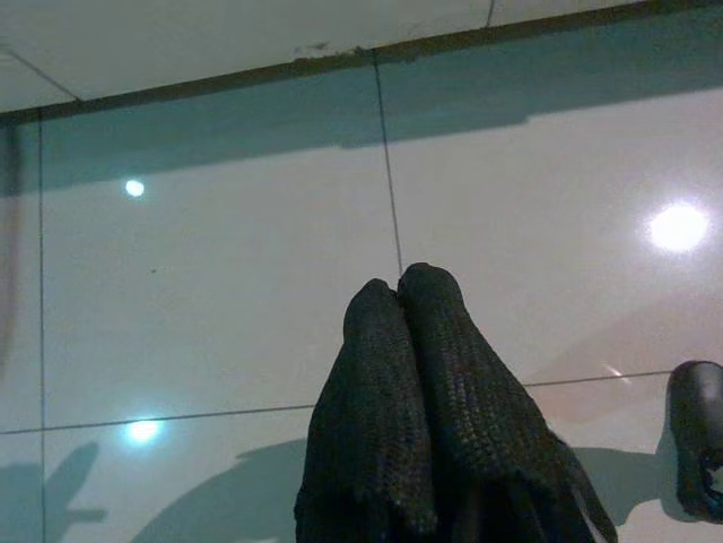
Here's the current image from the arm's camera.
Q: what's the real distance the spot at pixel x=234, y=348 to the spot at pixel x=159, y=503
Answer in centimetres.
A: 24.8 centimeters
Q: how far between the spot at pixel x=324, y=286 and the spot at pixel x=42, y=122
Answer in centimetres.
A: 55.7 centimeters
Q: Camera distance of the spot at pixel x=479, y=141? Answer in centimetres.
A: 65.3 centimeters
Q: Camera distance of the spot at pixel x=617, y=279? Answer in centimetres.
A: 61.0 centimeters
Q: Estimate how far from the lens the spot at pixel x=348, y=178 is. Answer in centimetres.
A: 67.0 centimeters
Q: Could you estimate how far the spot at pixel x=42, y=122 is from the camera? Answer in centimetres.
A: 75.9 centimeters
